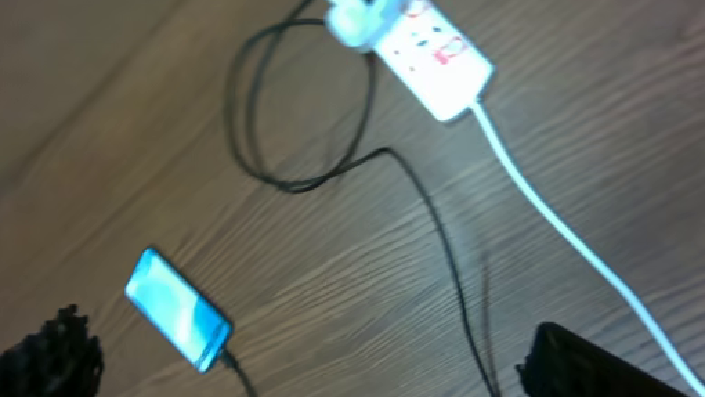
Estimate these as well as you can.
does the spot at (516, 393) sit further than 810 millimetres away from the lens Nope.
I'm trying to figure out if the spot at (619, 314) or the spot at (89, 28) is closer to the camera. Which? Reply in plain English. I'd say the spot at (619, 314).
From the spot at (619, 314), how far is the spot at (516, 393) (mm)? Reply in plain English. Best guess: 111 millimetres.
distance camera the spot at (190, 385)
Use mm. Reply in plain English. Looks like 541 millimetres.
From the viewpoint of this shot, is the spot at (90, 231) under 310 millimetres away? Nope.
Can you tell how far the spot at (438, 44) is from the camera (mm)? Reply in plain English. The depth is 403 millimetres.
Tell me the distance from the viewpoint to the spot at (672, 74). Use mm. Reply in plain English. 365 millimetres from the camera.
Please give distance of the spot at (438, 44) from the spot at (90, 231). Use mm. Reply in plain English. That's roughly 518 millimetres.
